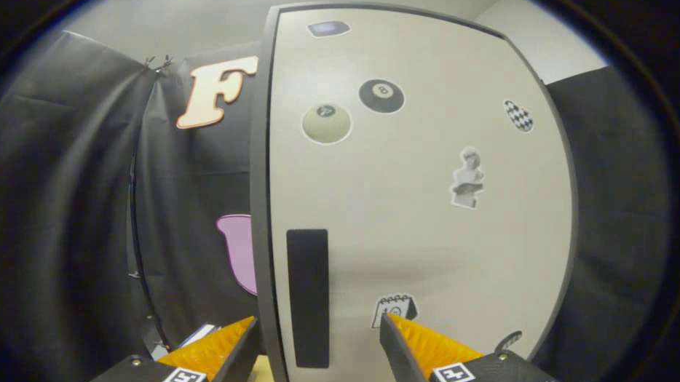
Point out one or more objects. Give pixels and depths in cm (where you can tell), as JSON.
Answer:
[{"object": "black eight-ball sticker", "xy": [381, 95], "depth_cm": 20.5}, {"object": "small chequered sticker", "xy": [519, 116]}, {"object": "calendar sticker", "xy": [394, 310]}, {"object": "white bust sticker", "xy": [467, 179], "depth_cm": 19.5}, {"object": "pale cream ball sticker", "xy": [327, 124], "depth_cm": 20.1}, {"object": "black vertical rectangular handle strip", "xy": [308, 297], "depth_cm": 17.6}]

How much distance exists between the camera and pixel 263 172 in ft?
0.64

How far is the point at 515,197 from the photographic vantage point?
0.19 m

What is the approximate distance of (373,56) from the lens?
212 mm

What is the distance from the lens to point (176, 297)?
57.3cm

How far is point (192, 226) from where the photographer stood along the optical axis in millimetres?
617

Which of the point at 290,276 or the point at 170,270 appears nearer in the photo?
the point at 290,276

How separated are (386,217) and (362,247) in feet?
0.11

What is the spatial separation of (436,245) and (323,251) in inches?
3.82

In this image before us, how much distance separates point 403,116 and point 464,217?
4.51 inches

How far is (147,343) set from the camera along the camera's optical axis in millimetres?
473

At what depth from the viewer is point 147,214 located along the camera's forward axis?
0.59m

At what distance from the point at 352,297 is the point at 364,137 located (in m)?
0.16

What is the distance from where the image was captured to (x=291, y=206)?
19.3 cm

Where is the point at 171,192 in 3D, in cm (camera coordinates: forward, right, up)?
(62.3, -52.9, 1.7)

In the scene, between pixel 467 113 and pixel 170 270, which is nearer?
pixel 467 113

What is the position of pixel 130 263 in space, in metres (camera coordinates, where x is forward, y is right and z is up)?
(0.534, -0.704, -0.246)

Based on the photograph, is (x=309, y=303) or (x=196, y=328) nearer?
(x=309, y=303)
